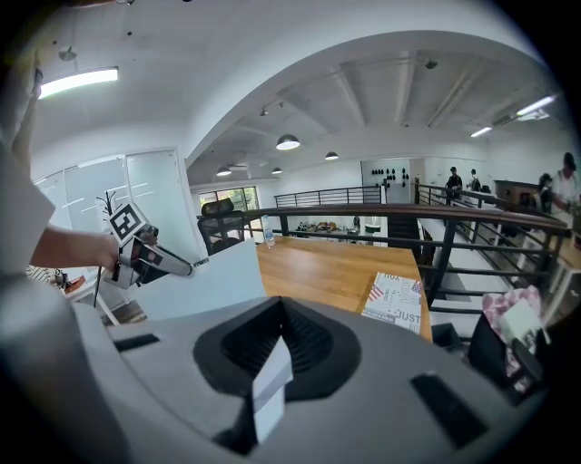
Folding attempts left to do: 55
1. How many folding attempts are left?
55 attempts
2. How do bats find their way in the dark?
Many bats make high-pitched calls and listen for the echoes.
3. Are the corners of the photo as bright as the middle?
No, the corners fade to black while the middle is brightly lit.
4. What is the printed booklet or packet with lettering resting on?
It is resting on the wooden table top.
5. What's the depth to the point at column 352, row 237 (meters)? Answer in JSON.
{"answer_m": 0.94}
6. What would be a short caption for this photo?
Wide-angle view of an upstairs workspace
